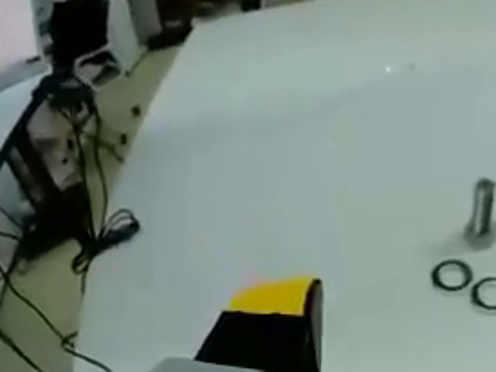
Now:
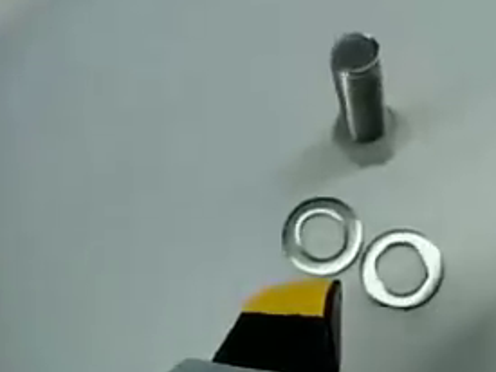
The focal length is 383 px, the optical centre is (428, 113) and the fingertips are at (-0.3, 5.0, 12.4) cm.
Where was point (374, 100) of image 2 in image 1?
[491, 208]
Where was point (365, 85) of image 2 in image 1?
[488, 202]
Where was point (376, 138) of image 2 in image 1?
[485, 233]
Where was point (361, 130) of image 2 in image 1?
[480, 227]
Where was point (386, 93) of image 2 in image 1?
[491, 216]
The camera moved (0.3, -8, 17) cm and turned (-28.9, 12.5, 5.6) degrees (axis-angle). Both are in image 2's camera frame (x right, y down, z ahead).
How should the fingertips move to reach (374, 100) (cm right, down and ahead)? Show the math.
In image 1: (491, 208)
Lens distortion: small
Corrected for the turn = (491, 208) rotated by (28.9, -12.5, -5.6) degrees = (405, 8)
Parallax in y = 8 - 100 = -92 px
Pixels from centre = 8 - 113 = -105 px
Depth = (focal length * move down - pixels from centre * move ahead) / parallax = (383 * (-8) - (-105) * 17) / (-92) = (-3064 - (-1785)) / (-92) = -1279 / (-92) = 13.9 cm
Right of the camera = (x - centre x) * depth / focal length = (374 - 428) * 13.9 / 383 = -2.0 cm
Down from the camera = (y - centre y) * depth / focal length = (100 - 113) * 13.9 / 383 = -0.5 cm
Offset = (right, down, depth) - fingertips = (-2.0, -0.5, 13.9) - (-0.3, 5.0, 12.4) = (-1.7, -5.5, 1.5) cm
Between the fingers? no
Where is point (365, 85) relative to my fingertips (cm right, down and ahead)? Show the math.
In image 1: (488, 202)
Lens distortion: small
Corrected for the turn = (488, 202) rotated by (28.9, -12.5, -5.6) degrees = (401, 2)
Parallax in y = 2 - 85 = -83 px
Pixels from centre = 2 - 113 = -111 px
Depth = (focal length * move down - pixels from centre * move ahead) / parallax = (383 * (-8) - (-111) * 17) / (-83) = (-3064 - (-1887)) / (-83) = -1177 / (-83) = 14.2 cm
Right of the camera = (x - centre x) * depth / focal length = (365 - 428) * 14.2 / 383 = -2.3 cm
Down from the camera = (y - centre y) * depth / focal length = (85 - 113) * 14.2 / 383 = -1.0 cm
Offset = (right, down, depth) - fingertips = (-2.3, -1.0, 14.2) - (-0.3, 5.0, 12.4) = (-2.0, -6.0, 1.8) cm
Between the fingers? no
